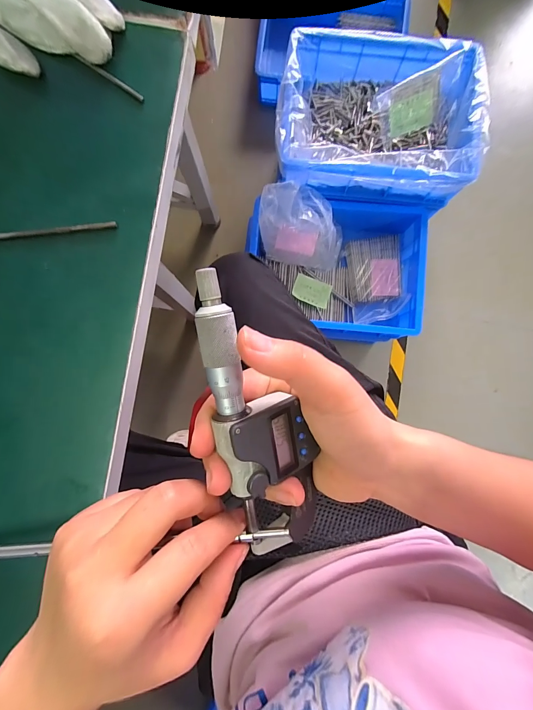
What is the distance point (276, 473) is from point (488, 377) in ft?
3.31

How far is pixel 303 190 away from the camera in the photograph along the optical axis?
627 mm

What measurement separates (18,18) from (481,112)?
76.6cm

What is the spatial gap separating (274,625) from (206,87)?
119.3cm

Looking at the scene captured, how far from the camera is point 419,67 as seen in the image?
0.68 meters

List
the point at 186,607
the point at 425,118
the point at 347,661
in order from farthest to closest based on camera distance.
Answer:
the point at 425,118 → the point at 347,661 → the point at 186,607

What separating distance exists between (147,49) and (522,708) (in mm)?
425

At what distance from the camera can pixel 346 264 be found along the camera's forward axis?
826 millimetres

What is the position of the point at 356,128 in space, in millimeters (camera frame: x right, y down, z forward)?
(199, -502, 720)

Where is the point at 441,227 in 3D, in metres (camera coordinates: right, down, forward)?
(0.487, -0.355, 0.905)

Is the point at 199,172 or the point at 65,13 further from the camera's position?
the point at 199,172

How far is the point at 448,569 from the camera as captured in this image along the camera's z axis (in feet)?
0.88

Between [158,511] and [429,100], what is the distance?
34.27 inches

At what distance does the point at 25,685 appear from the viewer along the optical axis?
0.481 feet

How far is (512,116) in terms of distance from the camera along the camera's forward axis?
3.033 feet

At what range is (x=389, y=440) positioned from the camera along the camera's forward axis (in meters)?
0.16

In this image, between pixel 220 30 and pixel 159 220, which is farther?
pixel 220 30

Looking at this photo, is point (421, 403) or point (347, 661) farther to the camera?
point (421, 403)

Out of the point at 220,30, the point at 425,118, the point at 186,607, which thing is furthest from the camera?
the point at 220,30

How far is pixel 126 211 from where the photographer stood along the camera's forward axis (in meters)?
0.22

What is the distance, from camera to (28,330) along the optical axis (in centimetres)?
22.0

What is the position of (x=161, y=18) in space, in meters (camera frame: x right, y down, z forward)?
(-0.073, -0.232, 0.224)
